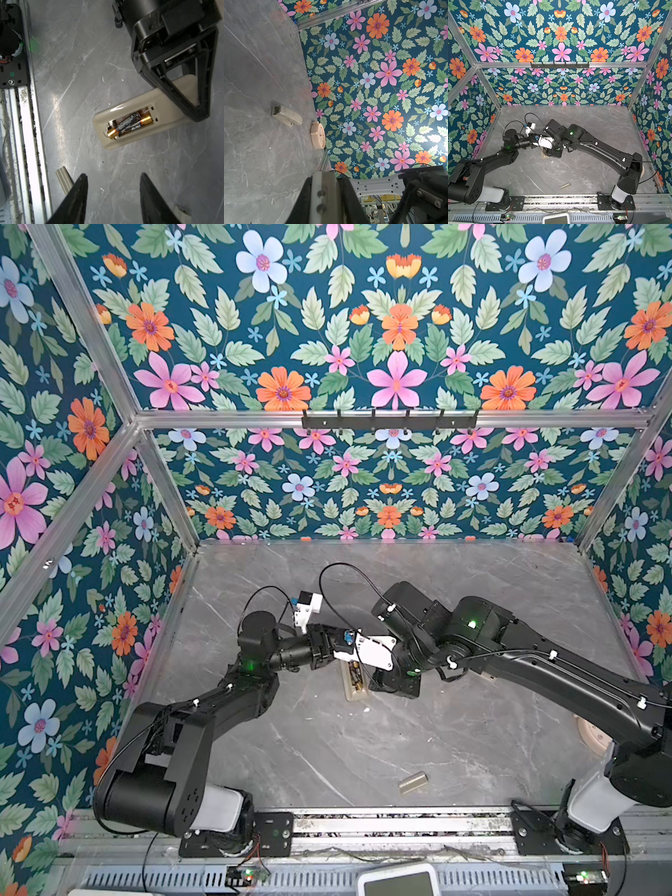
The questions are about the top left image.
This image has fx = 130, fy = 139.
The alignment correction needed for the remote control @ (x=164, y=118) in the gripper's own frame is 5.9 cm to the right and 1.4 cm up.
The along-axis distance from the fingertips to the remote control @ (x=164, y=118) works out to 6.0 cm.
